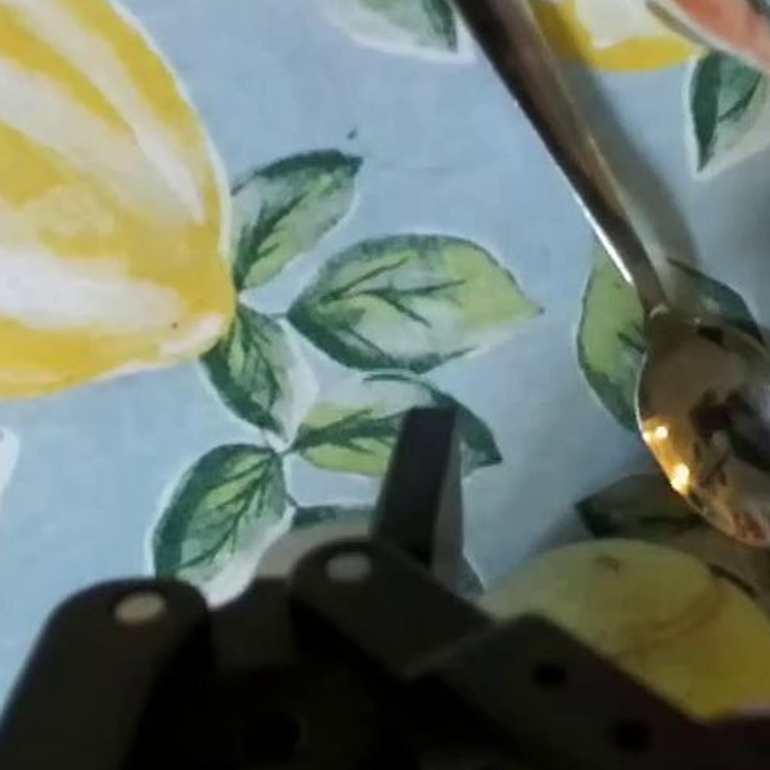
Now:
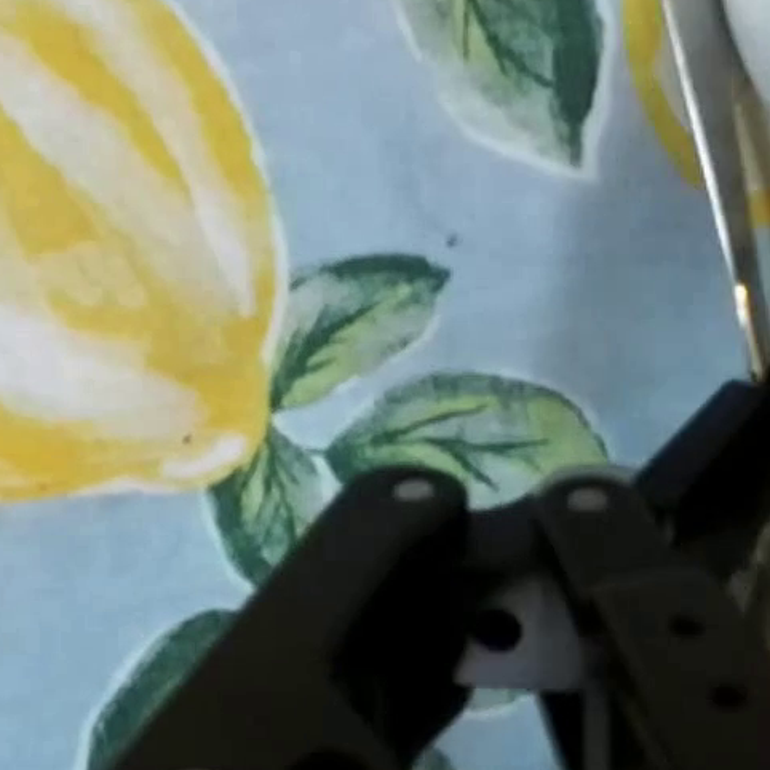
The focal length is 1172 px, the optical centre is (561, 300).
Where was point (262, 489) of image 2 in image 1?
[242, 351]
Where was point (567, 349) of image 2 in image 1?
[469, 201]
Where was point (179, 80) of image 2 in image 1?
[101, 38]
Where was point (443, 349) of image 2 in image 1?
[366, 220]
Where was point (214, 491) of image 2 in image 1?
[205, 359]
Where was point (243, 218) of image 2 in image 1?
[180, 144]
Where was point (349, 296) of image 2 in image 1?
[281, 191]
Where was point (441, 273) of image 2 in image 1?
[354, 160]
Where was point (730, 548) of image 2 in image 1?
on the gripper
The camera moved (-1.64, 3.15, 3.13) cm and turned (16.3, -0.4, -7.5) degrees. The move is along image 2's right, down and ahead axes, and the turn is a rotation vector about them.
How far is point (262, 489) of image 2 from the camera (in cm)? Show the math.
Match in image 1: (242, 351)
Lens distortion: small
With the camera's turn undone = (242, 351) rotated by (-16.3, 0.4, 7.5) degrees = (208, 652)
Shift in y = 652 - 489 = 163 px
Pixels from centre = 652 - 300 = 352 px
Depth = (focal length · move down - pixels from centre · move ahead) / shift = (1172 · 3.15 - 352 · 3.13) / 163 = (3691.8 - 1101.76) / 163 = 2590.04 / 163 = 15.9 cm
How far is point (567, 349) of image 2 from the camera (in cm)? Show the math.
Match in image 1: (469, 201)
Lens distortion: small
With the camera's turn undone = (469, 201) rotated by (-16.3, 0.4, 7.5) degrees = (468, 526)
Shift in y = 526 - 349 = 177 px
Pixels from centre = 526 - 300 = 226 px
Depth = (focal length · move down - pixels from centre · move ahead) / shift = (1172 · 3.15 - 226 · 3.13) / 177 = (3691.8 - 707.38) / 177 = 2984.42 / 177 = 16.9 cm
